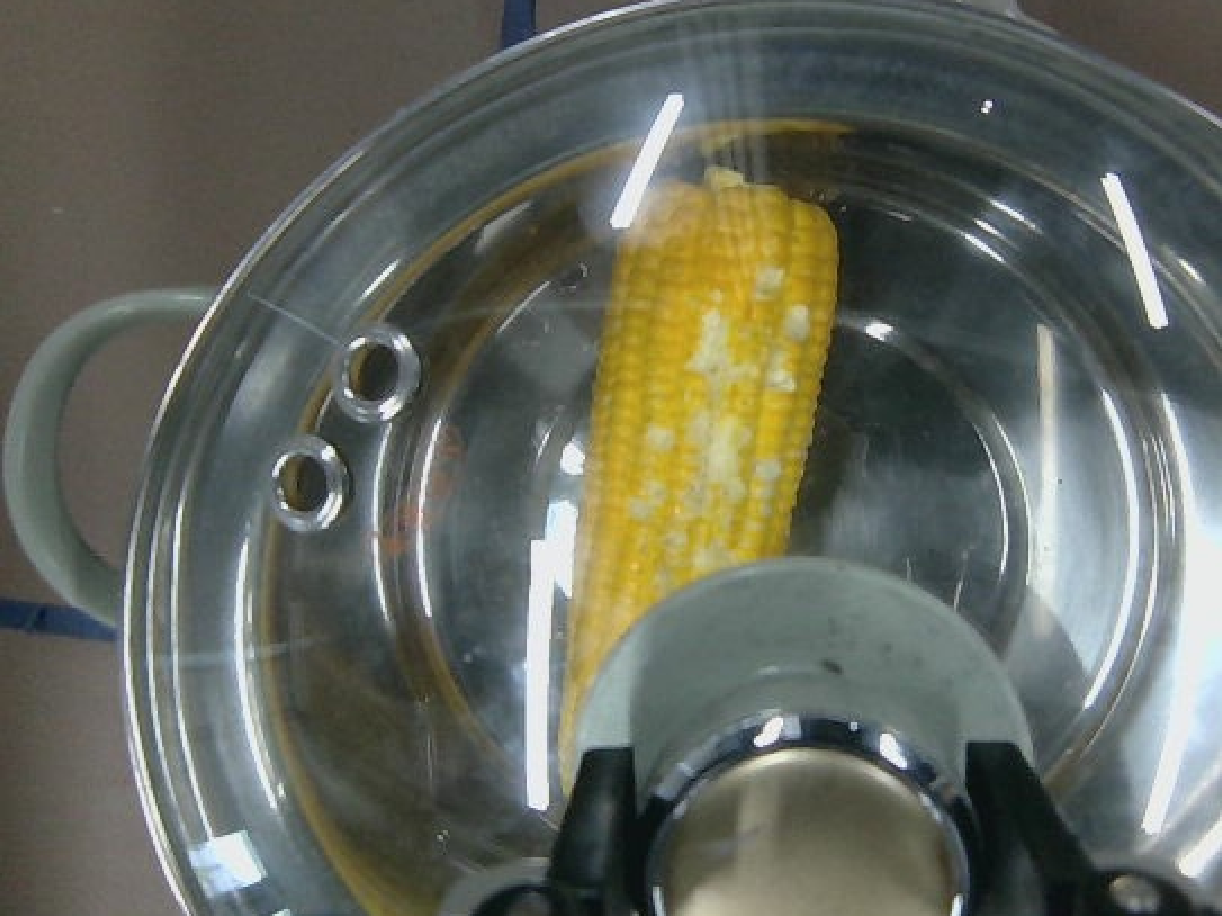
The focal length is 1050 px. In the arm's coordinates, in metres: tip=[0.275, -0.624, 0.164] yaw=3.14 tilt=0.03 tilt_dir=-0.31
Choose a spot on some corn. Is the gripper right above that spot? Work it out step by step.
Corn: at (723, 298)
Going straight down, the gripper lands at: (802, 802)
Error right in the image ≈ -0.012 m
Error up in the image ≈ 0.079 m
Image right, in the arm's axes = (cos(yaw), sin(yaw)) = (cos(3.14), sin(3.14)) = (-1.000, 0.002)
Image up, in the arm's axes = (-sin(yaw), cos(yaw)) = (-0.002, -1.000)
Move = error right × image right + error up × image up = -0.012 × (-1.000, 0.002) + 0.079 × (-0.002, -1.000) = (0.012, -0.079) m
Goal = tip + move = (0.275, -0.624) + (0.012, -0.079) = (0.287, -0.703) m
Distance to move = √(0.012² + (-0.079)²) = 0.080 m
Lined up (within 0.02 m)? 0.080 ≥ 0.02, so no
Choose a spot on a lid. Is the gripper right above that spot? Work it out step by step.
Lid: at (1121, 417)
Going straight down, the gripper lands at: (802, 802)
Error right in the image ≈ 0.081 m
Error up in the image ≈ 0.049 m
Image right, in the arm's axes = (cos(yaw), sin(yaw)) = (cos(3.14), sin(3.14)) = (-1.000, 0.002)
Image up, in the arm's axes = (-sin(yaw), cos(yaw)) = (-0.002, -1.000)
Move = error right × image right + error up × image up = 0.081 × (-1.000, 0.002) + 0.049 × (-0.002, -1.000) = (-0.081, -0.049) m
Goal = tip + move = (0.275, -0.624) + (-0.081, -0.049) = (0.194, -0.673) m
Distance to move = √((-0.081)² + (-0.049)²) = 0.095 m
Lined up (within 0.02 m)? 0.095 ≥ 0.02, so no
